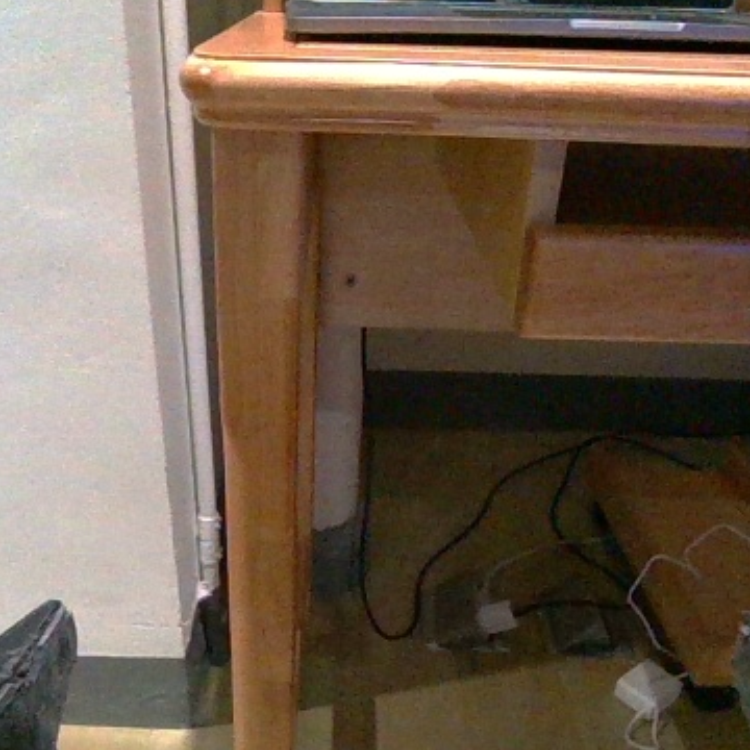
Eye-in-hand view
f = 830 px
The left/right displacement of the desk leg at <259, 538> relative to the tool tip is 0.047 metres left.
Counting only the direction the gripper points, the desk leg at <259, 538> is ahead of the jaw tips by 0.295 metres.
